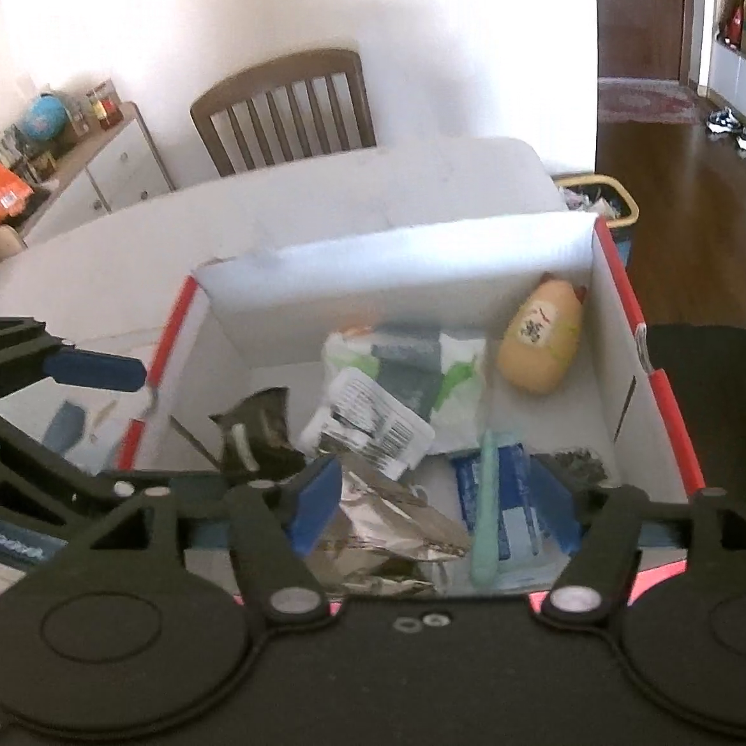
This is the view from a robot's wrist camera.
Operator: The black seat at 741,420 stays put; to reach it, must the teal toothbrush at 486,510 move farther from the camera or closer to it?
A. farther
B. closer
Robot: A. farther
Operator: Must the orange figurine at 540,334 go left or right to be in the horizontal centre of the picture?
A. left
B. right
Robot: A. left
Operator: The white-green pouch at 410,363 stays put; if you carried the orange figurine at 540,334 there, would you move it right or left across the image?
A. right
B. left
Robot: B. left
Operator: the spot where the white-green pouch at 410,363 is: what camera-relative move (left/right, up/down, forward/back) gets the black seat at 741,420 there?
A. 48.1 centimetres to the right, then 9.7 centimetres down, then 32.0 centimetres back
B. 48.1 centimetres to the left, then 9.7 centimetres down, then 32.0 centimetres back
C. 48.1 centimetres to the right, then 9.7 centimetres up, then 32.0 centimetres back
D. 48.1 centimetres to the left, then 9.7 centimetres up, then 32.0 centimetres back
Robot: D. 48.1 centimetres to the left, then 9.7 centimetres up, then 32.0 centimetres back
